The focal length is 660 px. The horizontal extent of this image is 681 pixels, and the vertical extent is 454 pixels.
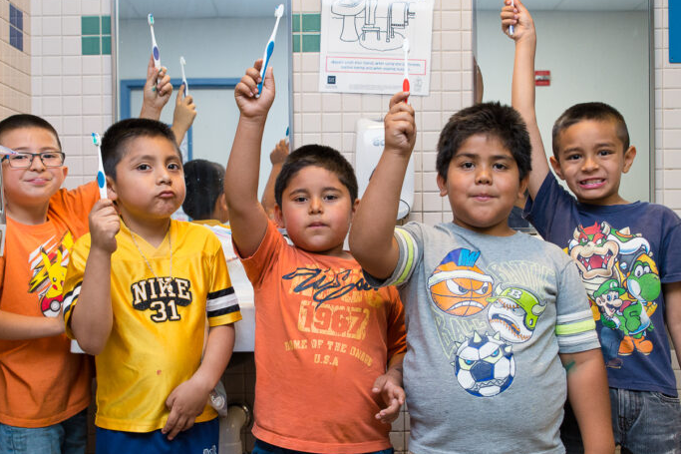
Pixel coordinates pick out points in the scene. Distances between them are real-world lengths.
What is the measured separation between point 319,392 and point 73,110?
1151 mm

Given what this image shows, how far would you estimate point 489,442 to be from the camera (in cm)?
116

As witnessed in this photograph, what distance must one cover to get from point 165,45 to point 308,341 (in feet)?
3.36

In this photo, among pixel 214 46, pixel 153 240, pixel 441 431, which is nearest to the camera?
pixel 441 431

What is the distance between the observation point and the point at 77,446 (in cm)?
153

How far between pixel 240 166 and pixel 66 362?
0.66 metres

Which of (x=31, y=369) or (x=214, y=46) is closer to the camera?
(x=31, y=369)

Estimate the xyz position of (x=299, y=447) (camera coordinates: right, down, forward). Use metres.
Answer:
(-0.08, 0.42, 1.25)

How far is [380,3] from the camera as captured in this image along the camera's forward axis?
1.91m

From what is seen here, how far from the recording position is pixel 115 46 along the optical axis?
1864 mm

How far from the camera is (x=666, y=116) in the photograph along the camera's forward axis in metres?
1.99

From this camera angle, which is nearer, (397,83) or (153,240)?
(153,240)

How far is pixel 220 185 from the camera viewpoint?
73.6 inches

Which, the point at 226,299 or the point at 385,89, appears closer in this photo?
the point at 226,299

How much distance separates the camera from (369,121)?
1870 mm

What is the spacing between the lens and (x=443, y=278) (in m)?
1.22

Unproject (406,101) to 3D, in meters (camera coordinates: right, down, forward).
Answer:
(0.11, -0.21, 1.14)

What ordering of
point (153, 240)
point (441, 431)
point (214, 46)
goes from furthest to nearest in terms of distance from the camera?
point (214, 46) → point (153, 240) → point (441, 431)

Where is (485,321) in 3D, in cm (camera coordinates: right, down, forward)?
(26, 17, 119)

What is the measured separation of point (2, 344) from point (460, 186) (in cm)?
107

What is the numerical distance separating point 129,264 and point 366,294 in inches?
19.4

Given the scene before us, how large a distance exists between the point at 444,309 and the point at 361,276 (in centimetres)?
22

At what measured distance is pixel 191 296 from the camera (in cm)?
136
